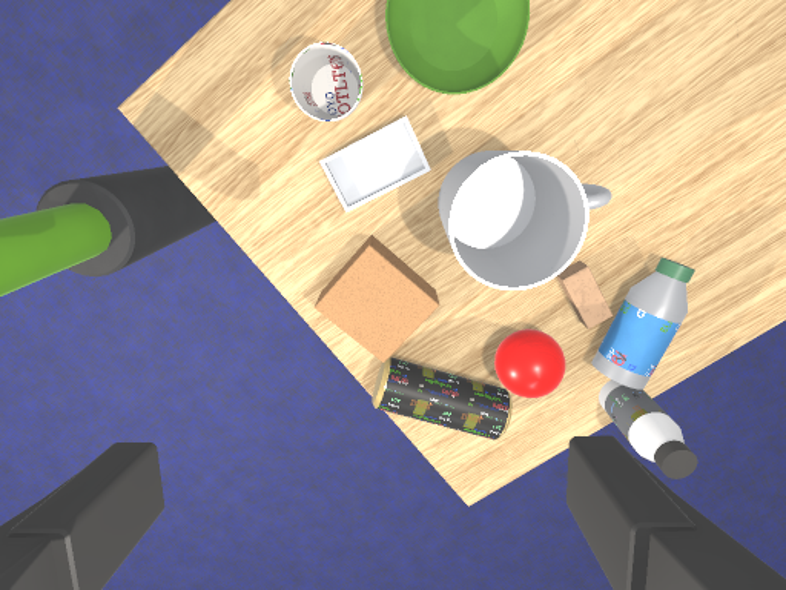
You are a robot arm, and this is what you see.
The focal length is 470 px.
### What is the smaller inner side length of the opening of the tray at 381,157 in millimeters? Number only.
43

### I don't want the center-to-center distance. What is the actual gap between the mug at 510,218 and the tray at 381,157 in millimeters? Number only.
16

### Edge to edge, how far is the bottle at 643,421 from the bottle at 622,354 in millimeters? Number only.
10

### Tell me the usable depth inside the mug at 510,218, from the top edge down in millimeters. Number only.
111

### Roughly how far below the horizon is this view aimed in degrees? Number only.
71

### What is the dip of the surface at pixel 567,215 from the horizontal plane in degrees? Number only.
89

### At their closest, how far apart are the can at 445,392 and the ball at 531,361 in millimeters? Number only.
7

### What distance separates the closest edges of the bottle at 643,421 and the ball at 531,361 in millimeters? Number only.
69

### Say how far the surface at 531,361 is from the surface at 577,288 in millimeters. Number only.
85

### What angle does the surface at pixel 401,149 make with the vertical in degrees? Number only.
90

